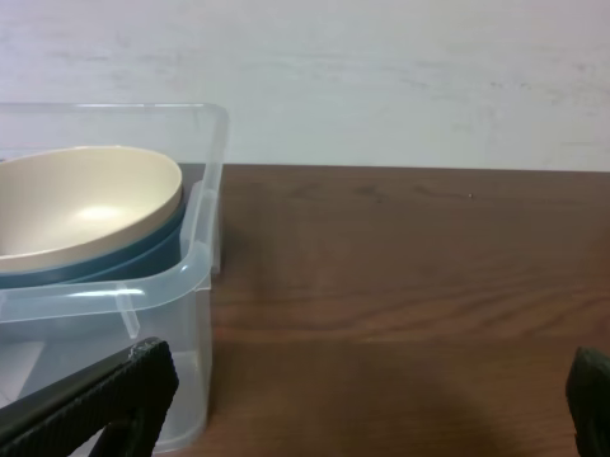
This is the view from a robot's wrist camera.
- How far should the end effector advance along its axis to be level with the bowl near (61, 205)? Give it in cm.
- about 25.1 centimetres
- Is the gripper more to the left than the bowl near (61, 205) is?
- nope
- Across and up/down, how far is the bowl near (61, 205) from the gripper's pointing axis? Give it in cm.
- 26.0 centimetres to the left; 5.7 centimetres down
